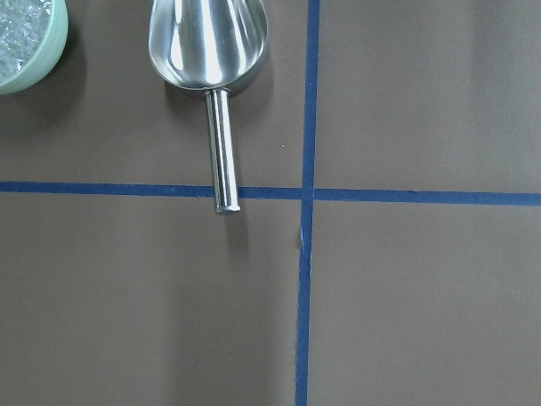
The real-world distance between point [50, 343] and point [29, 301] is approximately 42mm.
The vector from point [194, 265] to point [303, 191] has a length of 115mm.
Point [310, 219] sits 351mm from the camera.
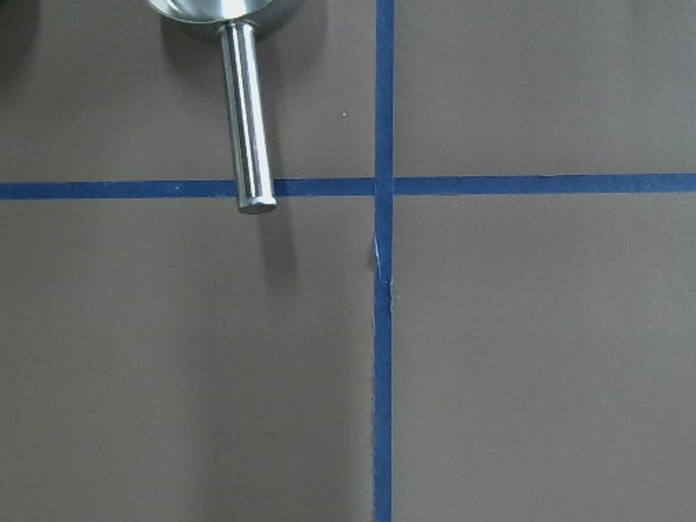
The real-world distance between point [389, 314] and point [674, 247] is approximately 158mm.
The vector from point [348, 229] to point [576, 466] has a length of 178mm.
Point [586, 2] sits 344mm from the camera.
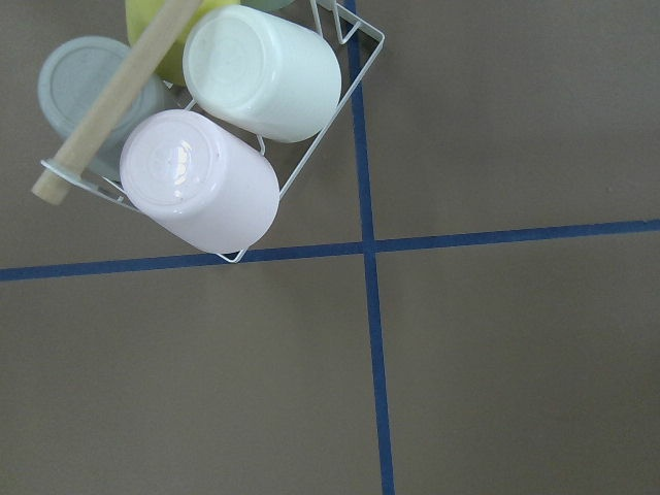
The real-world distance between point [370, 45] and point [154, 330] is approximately 301mm.
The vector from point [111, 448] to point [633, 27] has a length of 566mm.
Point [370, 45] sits 411mm from the camera.
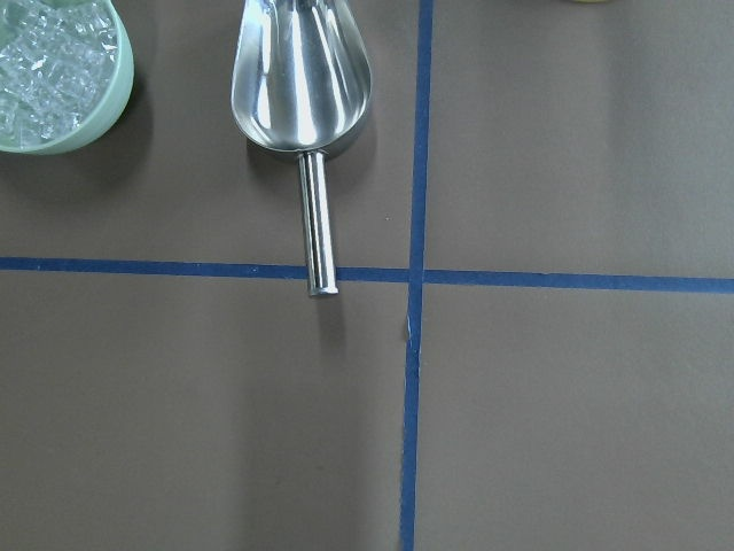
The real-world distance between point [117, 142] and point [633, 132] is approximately 382mm.
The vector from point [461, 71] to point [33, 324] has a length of 372mm.
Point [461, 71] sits 389mm from the camera.
